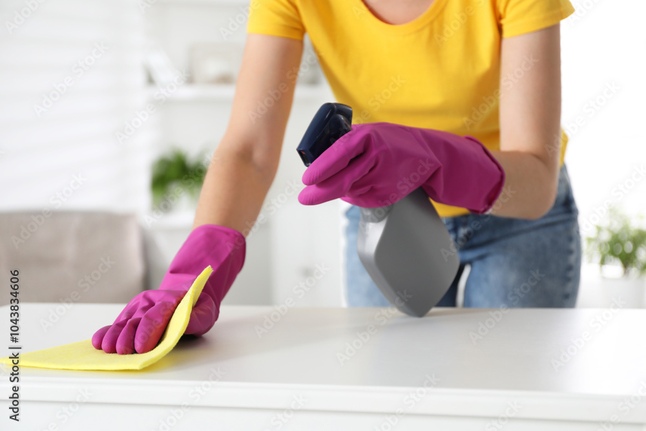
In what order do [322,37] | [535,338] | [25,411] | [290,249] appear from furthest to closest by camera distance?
[290,249] > [322,37] > [535,338] > [25,411]

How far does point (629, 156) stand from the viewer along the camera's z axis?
2348 millimetres

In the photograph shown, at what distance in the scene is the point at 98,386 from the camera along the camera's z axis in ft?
1.48

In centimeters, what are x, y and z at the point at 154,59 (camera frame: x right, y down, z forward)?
(-85, -79, 278)

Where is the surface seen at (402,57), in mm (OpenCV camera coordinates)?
(125, -247, 861)

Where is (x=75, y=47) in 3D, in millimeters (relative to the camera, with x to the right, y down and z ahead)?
(-1184, -805, 2629)

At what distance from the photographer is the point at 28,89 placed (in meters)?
2.52

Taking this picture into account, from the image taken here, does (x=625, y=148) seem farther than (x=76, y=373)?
Yes

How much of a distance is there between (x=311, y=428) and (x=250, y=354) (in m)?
0.12

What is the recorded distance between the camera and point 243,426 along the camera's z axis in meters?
0.44

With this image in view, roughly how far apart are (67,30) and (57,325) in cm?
233

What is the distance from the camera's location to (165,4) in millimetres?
2857

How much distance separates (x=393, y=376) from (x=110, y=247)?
2.20m

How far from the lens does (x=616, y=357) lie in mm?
510

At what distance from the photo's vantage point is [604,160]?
94.8 inches

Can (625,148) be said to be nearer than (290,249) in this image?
Yes

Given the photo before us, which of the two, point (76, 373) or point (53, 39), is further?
point (53, 39)

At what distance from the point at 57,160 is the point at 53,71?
0.42 m

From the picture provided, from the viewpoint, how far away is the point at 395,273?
2.12 ft

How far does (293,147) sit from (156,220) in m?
0.84

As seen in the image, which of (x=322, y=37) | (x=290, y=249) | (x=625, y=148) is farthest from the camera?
(x=290, y=249)

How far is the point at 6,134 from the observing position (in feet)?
8.09

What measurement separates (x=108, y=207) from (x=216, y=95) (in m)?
0.77
